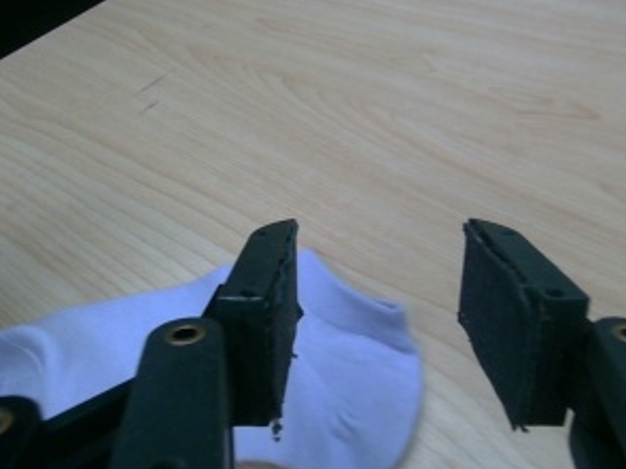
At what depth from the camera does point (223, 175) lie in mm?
257

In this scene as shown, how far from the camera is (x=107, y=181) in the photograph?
10.61 inches

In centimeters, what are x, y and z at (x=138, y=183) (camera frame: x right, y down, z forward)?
(-9.6, -2.9, 26.3)

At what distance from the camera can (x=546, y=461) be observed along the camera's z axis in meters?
0.147

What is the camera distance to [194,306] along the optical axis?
20.1cm

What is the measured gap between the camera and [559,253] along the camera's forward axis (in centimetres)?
19.3

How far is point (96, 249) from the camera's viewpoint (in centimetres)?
23.8

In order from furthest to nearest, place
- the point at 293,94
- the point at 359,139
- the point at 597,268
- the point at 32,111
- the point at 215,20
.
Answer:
the point at 215,20 → the point at 32,111 → the point at 293,94 → the point at 359,139 → the point at 597,268

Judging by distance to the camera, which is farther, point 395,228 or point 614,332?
point 395,228

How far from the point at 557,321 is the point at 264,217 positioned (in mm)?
177

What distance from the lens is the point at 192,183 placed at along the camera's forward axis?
25.7 centimetres

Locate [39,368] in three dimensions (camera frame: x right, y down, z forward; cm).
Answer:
(-10.7, 5.2, 18.8)

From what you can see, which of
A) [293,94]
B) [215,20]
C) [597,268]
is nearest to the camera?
[597,268]

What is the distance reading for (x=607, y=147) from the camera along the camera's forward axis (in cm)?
22.5

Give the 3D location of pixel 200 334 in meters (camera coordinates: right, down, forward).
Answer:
(-0.017, 0.015, 0.070)

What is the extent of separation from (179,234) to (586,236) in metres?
0.192

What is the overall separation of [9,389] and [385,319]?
150mm

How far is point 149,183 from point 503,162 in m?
0.191

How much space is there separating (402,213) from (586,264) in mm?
83

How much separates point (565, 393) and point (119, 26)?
1.390 ft

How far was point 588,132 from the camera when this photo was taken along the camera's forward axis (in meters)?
0.233

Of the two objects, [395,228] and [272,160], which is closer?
[395,228]
